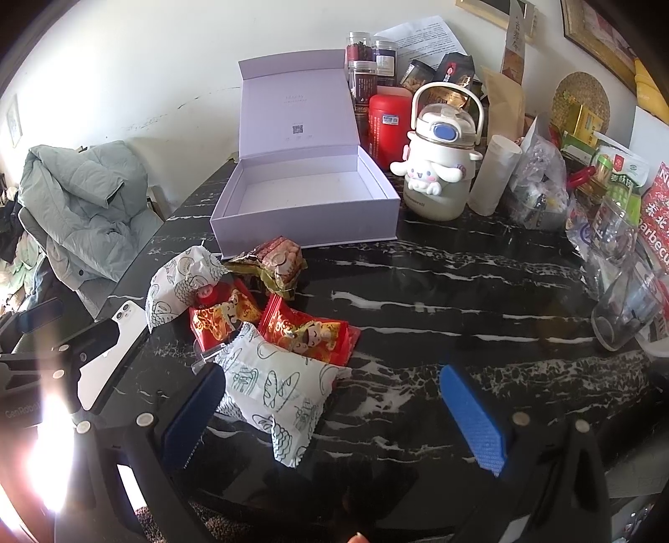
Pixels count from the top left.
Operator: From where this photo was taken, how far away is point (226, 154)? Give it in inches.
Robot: 27.2 in
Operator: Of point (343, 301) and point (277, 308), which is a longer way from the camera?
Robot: point (343, 301)
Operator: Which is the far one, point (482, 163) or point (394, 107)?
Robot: point (394, 107)
